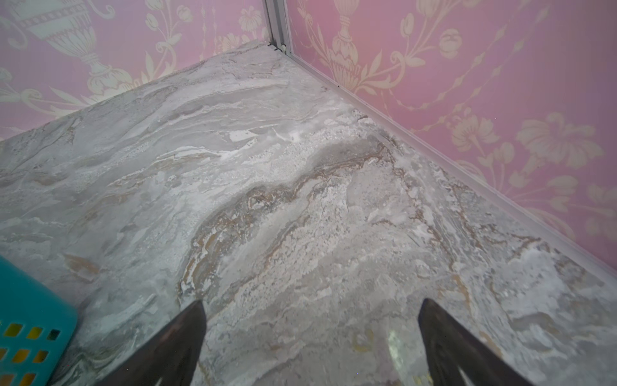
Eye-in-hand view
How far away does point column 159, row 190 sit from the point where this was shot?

about 23.2cm

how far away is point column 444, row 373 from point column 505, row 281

about 11.1cm

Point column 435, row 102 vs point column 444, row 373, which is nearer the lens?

point column 444, row 373

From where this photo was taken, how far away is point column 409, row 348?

about 13.3cm

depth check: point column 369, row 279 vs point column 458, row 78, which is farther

point column 458, row 78

